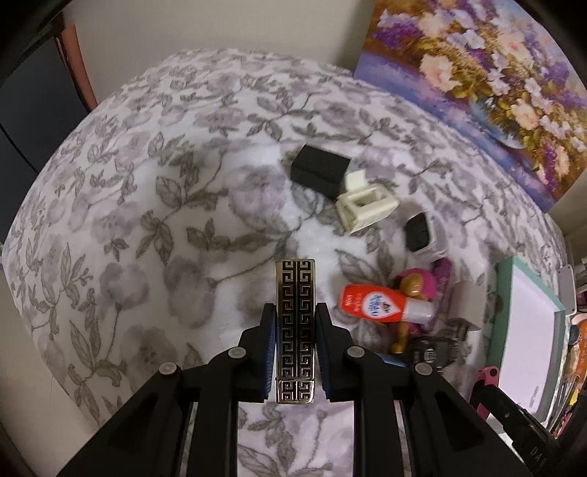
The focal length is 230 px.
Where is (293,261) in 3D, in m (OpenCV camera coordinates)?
(0.000, 0.005, 0.123)

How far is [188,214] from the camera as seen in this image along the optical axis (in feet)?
0.663

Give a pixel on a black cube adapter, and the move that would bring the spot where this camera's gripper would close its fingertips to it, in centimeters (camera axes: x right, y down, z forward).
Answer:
(319, 170), offset (2.5, -11.1, 7.0)

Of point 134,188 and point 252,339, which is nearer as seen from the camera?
point 252,339

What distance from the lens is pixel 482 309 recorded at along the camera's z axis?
0.167m

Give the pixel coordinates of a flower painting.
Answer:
(477, 84)

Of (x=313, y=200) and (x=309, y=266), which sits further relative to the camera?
(x=313, y=200)

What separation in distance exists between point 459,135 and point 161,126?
527 mm

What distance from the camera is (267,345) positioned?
0.086 meters

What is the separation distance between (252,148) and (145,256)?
6.51 inches

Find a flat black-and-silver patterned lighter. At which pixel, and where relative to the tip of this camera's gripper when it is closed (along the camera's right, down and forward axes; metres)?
(295,293), offset (0.002, -0.013, -0.012)

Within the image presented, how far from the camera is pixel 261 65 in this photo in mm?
328

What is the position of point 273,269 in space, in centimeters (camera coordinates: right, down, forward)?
(-1.7, 1.5, 19.1)

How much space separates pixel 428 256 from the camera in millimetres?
191

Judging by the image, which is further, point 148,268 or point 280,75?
point 280,75

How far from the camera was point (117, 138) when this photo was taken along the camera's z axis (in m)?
0.239

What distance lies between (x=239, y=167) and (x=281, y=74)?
0.250 metres

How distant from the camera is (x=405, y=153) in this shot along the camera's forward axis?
0.802 ft

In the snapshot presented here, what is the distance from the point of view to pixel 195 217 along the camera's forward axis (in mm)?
202

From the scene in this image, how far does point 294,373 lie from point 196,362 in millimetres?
98
